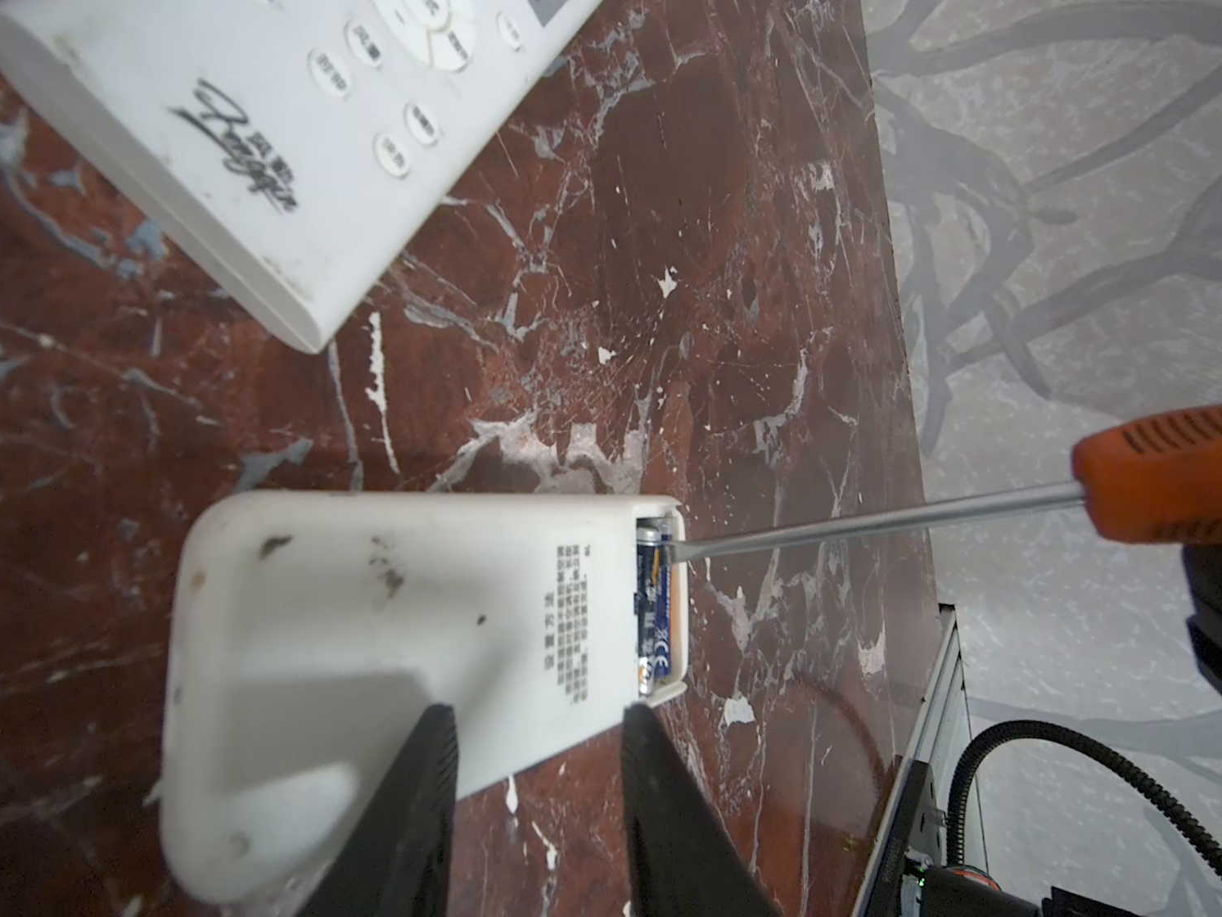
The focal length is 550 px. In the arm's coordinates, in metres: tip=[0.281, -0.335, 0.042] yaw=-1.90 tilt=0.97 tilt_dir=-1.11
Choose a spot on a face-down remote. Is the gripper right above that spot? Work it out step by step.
Face-down remote: pixel (367, 616)
Going straight down, the gripper lands at: (481, 723)
Offset right in the picture ≈ -0.025 m
Offset up in the picture ≈ 0.020 m
Picture right, in the arm's axes = (cos(yaw), sin(yaw)) = (cos(-1.90), sin(-1.90)) = (-0.323, -0.946)
Picture up, in the arm's axes = (-sin(yaw), cos(yaw)) = (0.946, -0.323)
Move = offset right * picture right + offset up * picture up = -0.025 * (-0.323, -0.946) + 0.020 * (0.946, -0.323) = (0.027, 0.017) m
Goal = tip + move = (0.281, -0.335) + (0.027, 0.017) = (0.308, -0.318) m
Distance to move = sqrt(0.027^2 + 0.017^2) = 0.032 m
Lined up (within 0.02 m)? 0.032 >= 0.02, so no
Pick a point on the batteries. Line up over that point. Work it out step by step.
Batteries: pixel (658, 606)
Going straight down, the gripper lands at: (481, 723)
Offset right in the picture ≈ 0.061 m
Offset up in the picture ≈ 0.013 m
Picture right, in the arm's axes = (cos(yaw), sin(yaw)) = (cos(-1.90), sin(-1.90)) = (-0.323, -0.946)
Picture up, in the arm's axes = (-sin(yaw), cos(yaw)) = (0.946, -0.323)
Move = offset right * picture right + offset up * picture up = 0.061 * (-0.323, -0.946) + 0.013 * (0.946, -0.323) = (-0.007, -0.062) m
Goal = tip + move = (0.281, -0.335) + (-0.007, -0.062) = (0.274, -0.397) m
Distance to move = sqrt((-0.007)^2 + (-0.062)^2) = 0.062 m
Lined up before moving (within 0.02 m)? 0.062 >= 0.02, so no
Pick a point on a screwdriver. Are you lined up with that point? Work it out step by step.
Screwdriver: pixel (1160, 480)
Going straight down, the gripper lands at: (481, 723)
Offset right in the picture ≈ 0.078 m
Offset up in the picture ≈ 0.040 m
Picture right, in the arm's axes = (cos(yaw), sin(yaw)) = (cos(-1.90), sin(-1.90)) = (-0.323, -0.946)
Picture up, in the arm's axes = (-sin(yaw), cos(yaw)) = (0.946, -0.323)
Move = offset right * picture right + offset up * picture up = 0.078 * (-0.323, -0.946) + 0.040 * (0.946, -0.323) = (0.013, -0.087) m
Goal = tip + move = (0.281, -0.335) + (0.013, -0.087) = (0.294, -0.422) m
Distance to move = sqrt(0.013^2 + (-0.087)^2) = 0.088 m
Lined up (within 0.02 m)? 0.088 >= 0.02, so no
